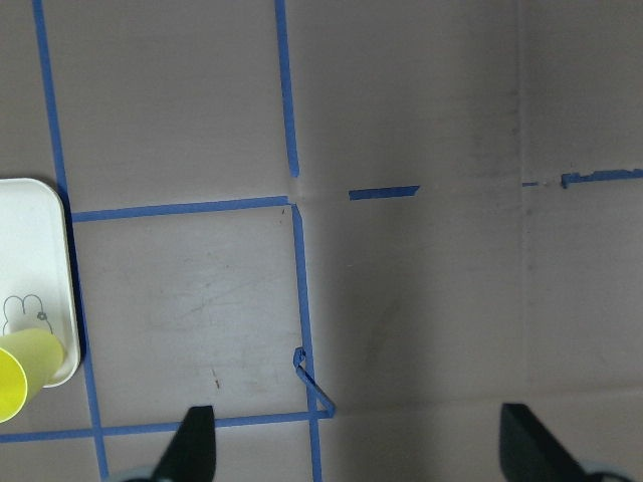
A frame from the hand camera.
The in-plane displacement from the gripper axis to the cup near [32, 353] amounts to 11 inches left and 3 inches down.
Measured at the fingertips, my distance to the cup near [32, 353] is 16 inches.
